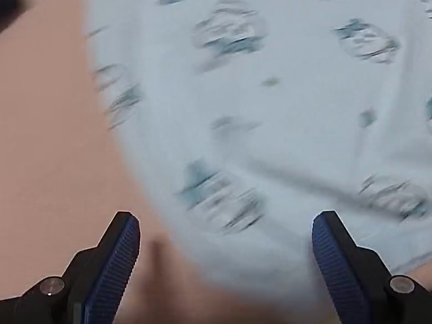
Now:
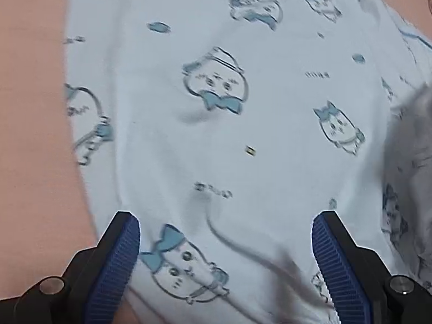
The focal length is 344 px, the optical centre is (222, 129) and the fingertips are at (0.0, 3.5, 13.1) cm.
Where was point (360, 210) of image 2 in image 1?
[402, 119]
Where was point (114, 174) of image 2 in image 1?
[146, 127]
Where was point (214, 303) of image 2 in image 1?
[250, 230]
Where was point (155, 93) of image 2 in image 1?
[175, 53]
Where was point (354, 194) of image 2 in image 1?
[393, 103]
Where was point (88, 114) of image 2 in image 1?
[117, 85]
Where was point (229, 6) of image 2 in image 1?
out of view
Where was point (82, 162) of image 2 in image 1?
[113, 125]
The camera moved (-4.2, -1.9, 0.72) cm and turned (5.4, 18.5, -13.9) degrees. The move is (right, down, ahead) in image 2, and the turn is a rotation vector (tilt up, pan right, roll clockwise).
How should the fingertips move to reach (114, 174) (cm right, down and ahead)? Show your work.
In image 1: (146, 127)
Lens distortion: small
Corrected for the turn = (146, 127) rotated by (-5.4, -18.5, 13.9) degrees = (16, 126)
Parallax in x = 16 − 114 = -98 px
Pixels from centre = 16 − 222 = -206 px
Depth = (focal length × move right − pixels from centre × move ahead) ÷ parallax = (344 × (-4.2) − (-206) × 0.72) ÷ (-98) = (-1444.8 − (-148.32)) ÷ (-98) = -1296.48 ÷ (-98) = 13.2 cm
Right of the camera ≈ -4.3 cm
Down from the camera ≈ 1.8 cm
From the fingertips = (right, down, depth) − fingertips = (-4.3, 1.8, 13.2) − (0.0, 3.5, 13.1) = (-4.3, -1.7, 0.1) cm
Between the fingers? maybe
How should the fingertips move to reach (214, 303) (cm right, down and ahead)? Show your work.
In image 1: (250, 230)
Lens distortion: large, but it has little effect on this depth
Corrected for the turn = (250, 230) rotated by (-5.4, -18.5, 13.9) degrees = (106, 261)
Parallax in x = 106 − 214 = -108 px
Pixels from centre = 106 − 222 = -116 px
Depth = (focal length × move right − pixels from centre × move ahead) ÷ parallax = (344 × (-4.2) − (-116) × 0.72) ÷ (-108) = (-1444.8 − (-83.52)) ÷ (-108) = -1361.28 ÷ (-108) = 12.6 cm
Right of the camera ≈ -0.3 cm
Down from the camera ≈ 7.0 cm
From the fingertips = (right, down, depth) − fingertips = (-0.3, 7.0, 12.6) − (0.0, 3.5, 13.1) = (-0.3, 3.5, -0.5) cm
Between the fingers? no
